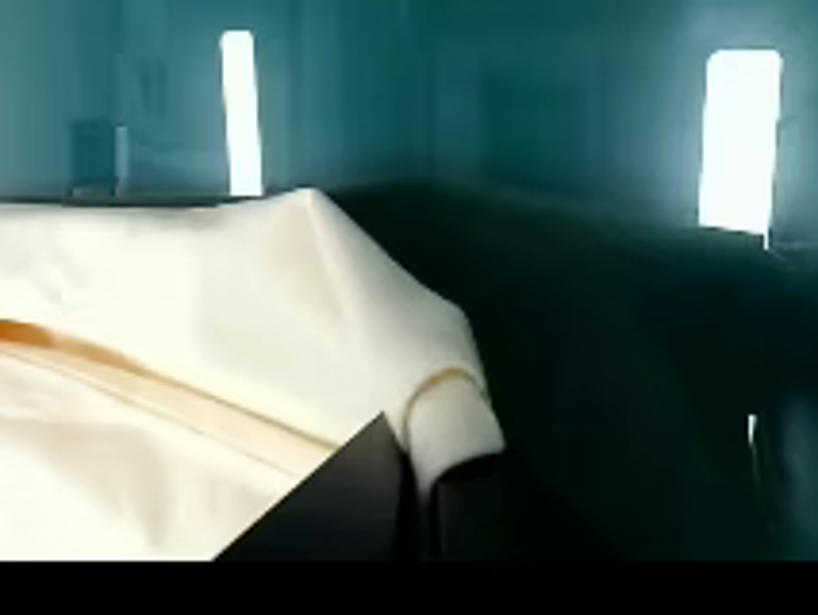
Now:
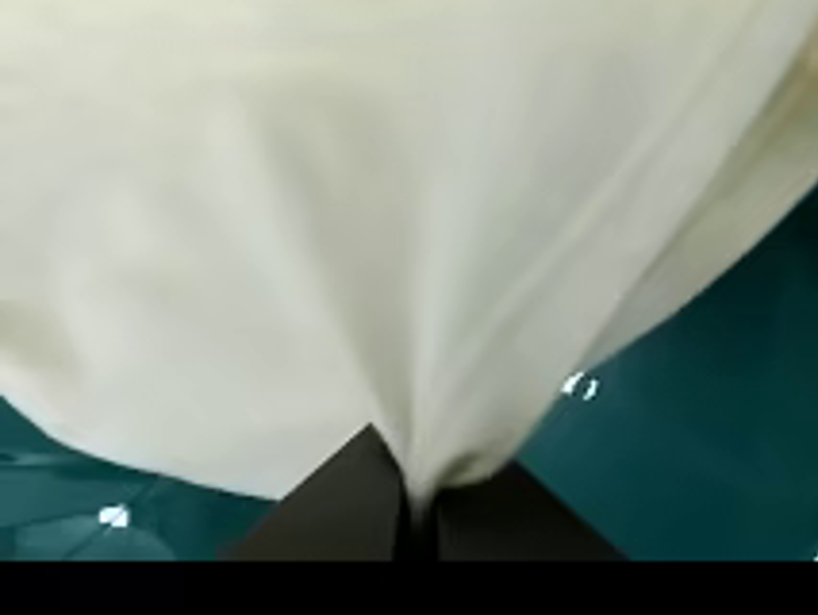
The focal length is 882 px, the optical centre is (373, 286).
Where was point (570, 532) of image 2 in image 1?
on the gripper
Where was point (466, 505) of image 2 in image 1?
on the gripper
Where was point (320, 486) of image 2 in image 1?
on the gripper
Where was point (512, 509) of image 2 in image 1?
on the gripper
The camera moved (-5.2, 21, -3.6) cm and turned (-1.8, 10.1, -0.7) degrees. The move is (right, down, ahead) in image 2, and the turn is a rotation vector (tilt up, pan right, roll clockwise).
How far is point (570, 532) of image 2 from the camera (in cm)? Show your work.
In image 1: it moves with the camera, so can't triangulate
Depth: about 11.1 cm
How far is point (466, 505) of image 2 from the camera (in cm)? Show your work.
In image 1: it moves with the camera, so can't triangulate
Depth: about 12.1 cm
